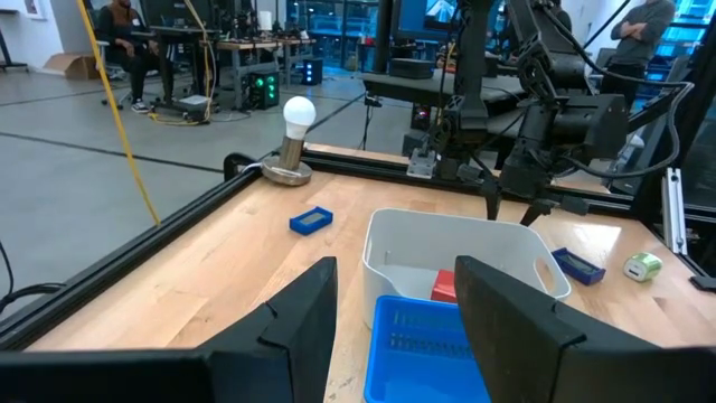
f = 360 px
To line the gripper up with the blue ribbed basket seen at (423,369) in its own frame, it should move 0.046 m to the right and 0.198 m down.
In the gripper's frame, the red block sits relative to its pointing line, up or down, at 0.169 m down.
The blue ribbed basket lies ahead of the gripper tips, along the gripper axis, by 0.162 m.
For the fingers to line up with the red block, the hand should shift 0.080 m to the right.
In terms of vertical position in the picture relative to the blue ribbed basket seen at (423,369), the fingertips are further up.
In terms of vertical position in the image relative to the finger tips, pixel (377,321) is further down.
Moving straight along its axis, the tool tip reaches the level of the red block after 0.249 m.
